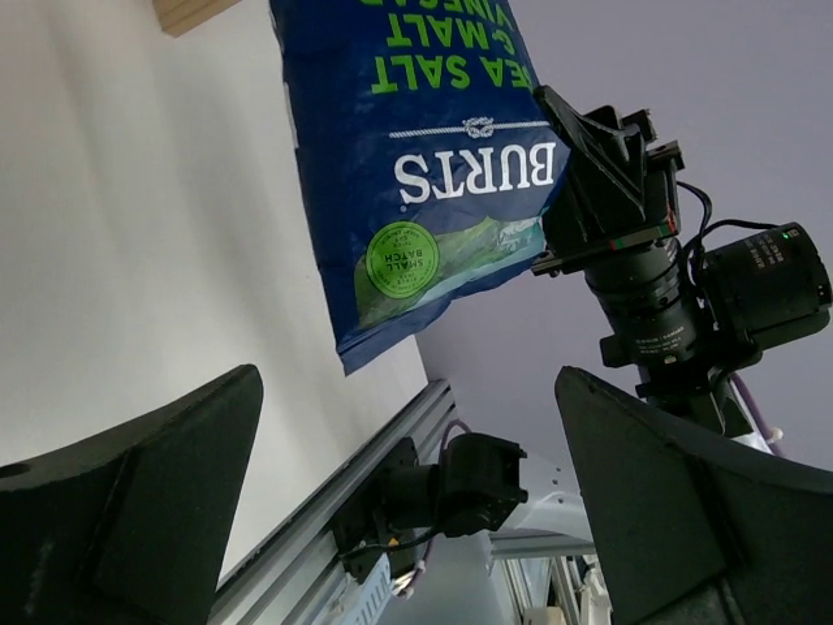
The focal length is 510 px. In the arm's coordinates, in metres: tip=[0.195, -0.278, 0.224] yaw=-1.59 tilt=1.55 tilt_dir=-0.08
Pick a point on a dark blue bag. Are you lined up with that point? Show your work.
Dark blue bag: pixel (432, 162)
Spot straight below the gripper: left of the picture
Offset right in the picture ~ -0.006 m, after correcting for the viewing angle (in raw pixels, the point is right of the landing spot)
Offset up in the picture ~ 0.093 m
Picture right, in the arm's axes = (cos(yaw), sin(yaw)) = (cos(-1.59), sin(-1.59)) = (-0.019, -1.000)
Picture up, in the arm's axes = (-sin(yaw), cos(yaw)) = (1.000, -0.019)
Move = offset right * picture right + offset up * picture up = -0.006 * (-0.019, -1.000) + 0.093 * (1.000, -0.019) = (0.093, 0.004) m
New position = tip + move = (0.195, -0.278) + (0.093, 0.004) = (0.288, -0.274) m
Distance to move = sqrt(0.093**2 + 0.004**2) = 0.093 m
Lined up (within 0.02 m)? 0.093 >= 0.02, so no
